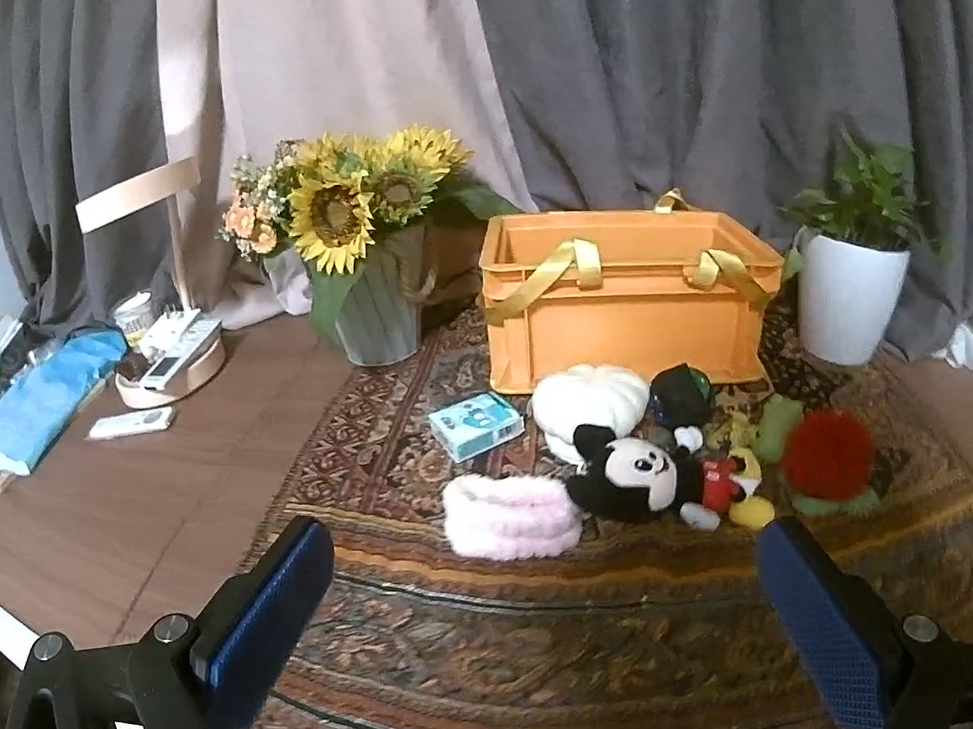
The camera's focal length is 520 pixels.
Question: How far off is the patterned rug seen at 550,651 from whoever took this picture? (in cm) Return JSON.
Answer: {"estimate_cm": 29.1}

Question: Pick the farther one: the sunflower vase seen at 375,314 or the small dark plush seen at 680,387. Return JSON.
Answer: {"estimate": "sunflower vase"}

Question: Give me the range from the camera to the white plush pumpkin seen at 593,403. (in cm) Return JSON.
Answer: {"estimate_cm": 41.8}

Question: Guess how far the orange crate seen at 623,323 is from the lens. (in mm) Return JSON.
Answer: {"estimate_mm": 498}

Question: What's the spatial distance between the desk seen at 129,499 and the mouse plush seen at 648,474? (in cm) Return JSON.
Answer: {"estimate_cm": 50.7}

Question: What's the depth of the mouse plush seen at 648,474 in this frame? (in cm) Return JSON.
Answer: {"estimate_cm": 35.2}

